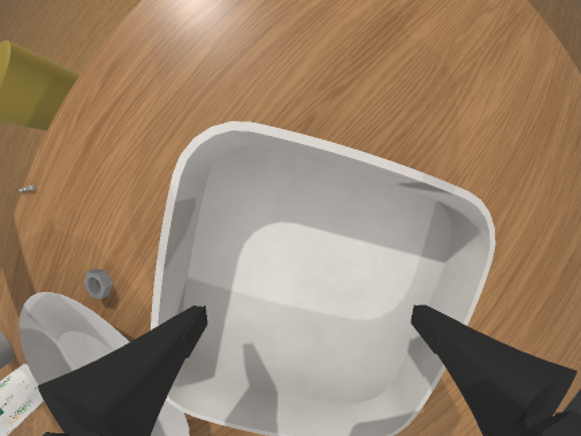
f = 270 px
Q: Tell me the distance between the camera and the tray at x=312, y=281. [cm] Answer in a sentence.
A: I'd say 15.7 cm.
Q: Tell me how far it is between the tray at x=312, y=281 and the plate at x=78, y=342. [cm] Tell me briefly.
A: Roughly 20.9 cm in a straight line.
Q: Estimate the real-world distance between the nut at x=93, y=283 and the point at x=400, y=207. [cm] Tell me briefly.
A: About 21.9 cm apart.
Q: Where along the depth axis is the plate at x=78, y=342, counting from the camera (cm)? Answer in a sentence.
A: The depth is 16.2 cm.
Q: How far from the camera would you say the nut at x=93, y=283 is (cm)? Tell me briefly.
A: Somewhere near 15.7 cm.
Q: What distance separates the point at x=414, y=206 from the point at x=117, y=49 (cm)? Tell me briefly.
A: ~23.8 cm
Q: What's the distance to the point at x=114, y=294 from the camera position (cm)? Answer in a sentence.
A: I'd estimate 16.1 cm.
